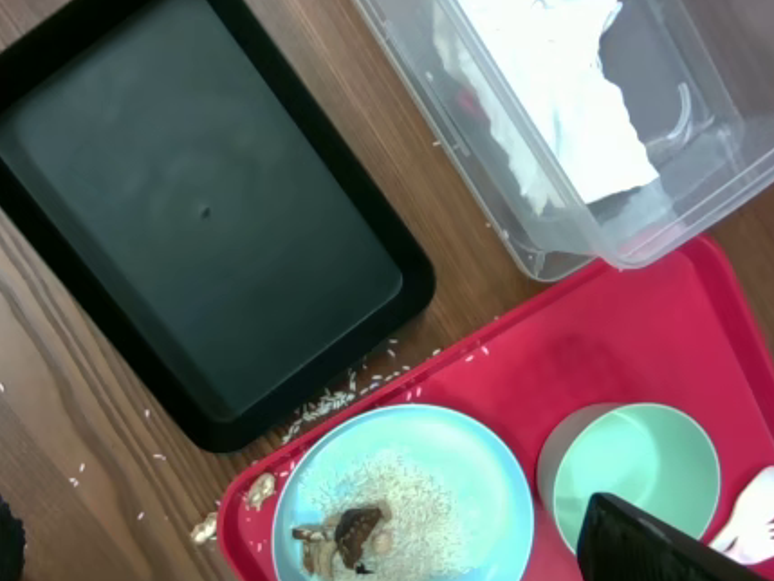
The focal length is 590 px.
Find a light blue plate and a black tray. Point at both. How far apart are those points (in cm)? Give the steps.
Light blue plate: at (441, 439), depth ≈ 41.7 cm
Black tray: at (148, 143), depth ≈ 38.9 cm
Gap in the image plane ≈ 28.5 cm
Depth gap = 41.7 − 38.9 = 2.8 cm
Distance = √(gap in the image plane² + depth gap²) = √(28.5² + 2.8²) = 28.6 cm
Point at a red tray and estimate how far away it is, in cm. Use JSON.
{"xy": [637, 334], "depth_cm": 43.3}
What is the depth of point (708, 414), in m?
0.443
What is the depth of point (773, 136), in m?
0.344
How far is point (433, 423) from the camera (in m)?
0.414
